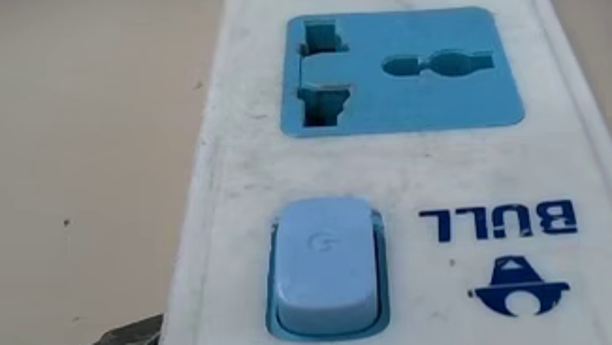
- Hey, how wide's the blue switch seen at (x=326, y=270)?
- 0.4 inches
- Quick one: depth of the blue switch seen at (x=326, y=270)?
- 3.0 inches
